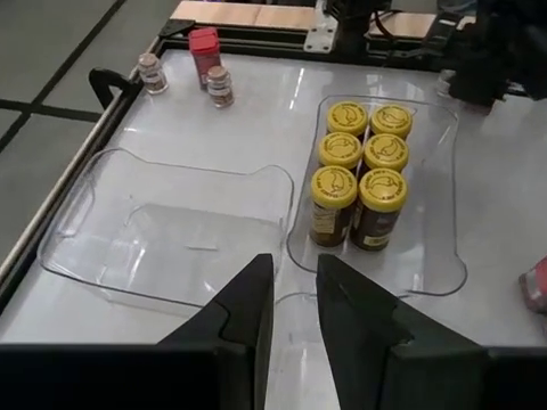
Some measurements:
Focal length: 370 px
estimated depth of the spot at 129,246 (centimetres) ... 49.8
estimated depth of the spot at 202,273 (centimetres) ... 46.9
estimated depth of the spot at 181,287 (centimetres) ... 46.0
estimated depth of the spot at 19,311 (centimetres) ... 45.4
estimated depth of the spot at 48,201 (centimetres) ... 53.7
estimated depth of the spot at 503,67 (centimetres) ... 43.3
